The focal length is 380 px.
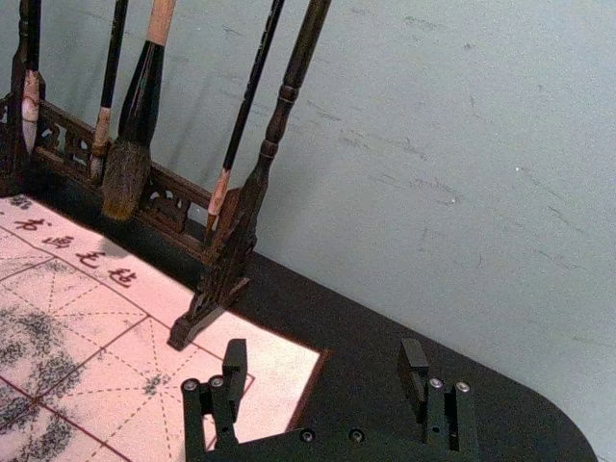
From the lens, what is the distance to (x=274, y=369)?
0.305 metres

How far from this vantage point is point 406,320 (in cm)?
42.6

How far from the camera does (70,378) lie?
239mm

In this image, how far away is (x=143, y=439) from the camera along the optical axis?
224 mm

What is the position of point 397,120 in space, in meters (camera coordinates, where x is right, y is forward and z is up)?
(0.088, 0.365, 0.107)

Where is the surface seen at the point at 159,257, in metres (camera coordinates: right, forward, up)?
(-0.145, 0.375, -0.026)

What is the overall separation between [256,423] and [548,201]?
0.317 metres

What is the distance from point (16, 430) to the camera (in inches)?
8.09

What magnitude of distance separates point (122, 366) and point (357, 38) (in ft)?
1.110

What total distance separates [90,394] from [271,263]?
0.780ft

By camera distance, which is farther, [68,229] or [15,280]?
[68,229]

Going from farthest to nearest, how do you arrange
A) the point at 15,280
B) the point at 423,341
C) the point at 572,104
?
the point at 423,341 > the point at 572,104 > the point at 15,280

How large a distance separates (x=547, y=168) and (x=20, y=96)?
476 millimetres

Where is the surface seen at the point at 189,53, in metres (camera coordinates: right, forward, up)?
(-0.124, 0.403, 0.190)

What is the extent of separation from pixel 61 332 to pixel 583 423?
50.9 centimetres

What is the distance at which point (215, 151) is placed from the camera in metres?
0.430

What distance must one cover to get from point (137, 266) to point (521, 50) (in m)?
0.390

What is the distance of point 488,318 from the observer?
398mm

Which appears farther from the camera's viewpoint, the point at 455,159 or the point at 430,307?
the point at 430,307

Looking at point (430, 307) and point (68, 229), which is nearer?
point (68, 229)

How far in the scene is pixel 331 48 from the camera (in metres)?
0.363

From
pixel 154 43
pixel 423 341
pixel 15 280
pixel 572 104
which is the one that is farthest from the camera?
pixel 423 341

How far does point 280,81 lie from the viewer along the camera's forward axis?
385 mm
